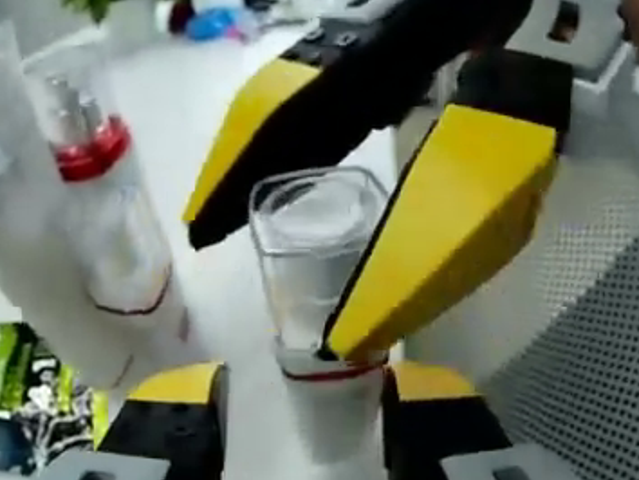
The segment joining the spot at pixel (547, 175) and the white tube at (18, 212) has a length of 13.9 centimetres.
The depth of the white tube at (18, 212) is 9.4 centimetres.
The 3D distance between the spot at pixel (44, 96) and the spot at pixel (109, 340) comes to 10.2 centimetres.
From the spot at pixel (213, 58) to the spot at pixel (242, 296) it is 55.8 centimetres.
